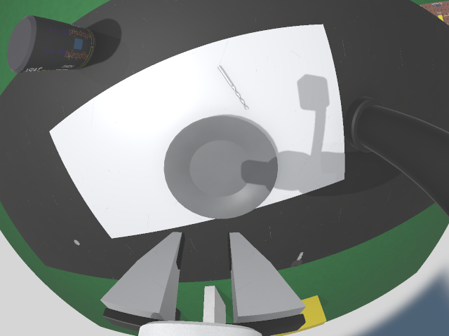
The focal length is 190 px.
> In the tool frame, what's the up-or-down component of the offset to the drill bit located at (231, 86) from the tool axis, in cm?
10.4 up
> How far does the hand have to reach forward to get level with the drill bit located at (231, 86), in cm?
14.0
> Which way is the can located at (60, 54), left or right of the gripper jaws?
left
> how far sideways is the drill bit located at (231, 86) from the tool tip
Give it in cm.
2.7 right
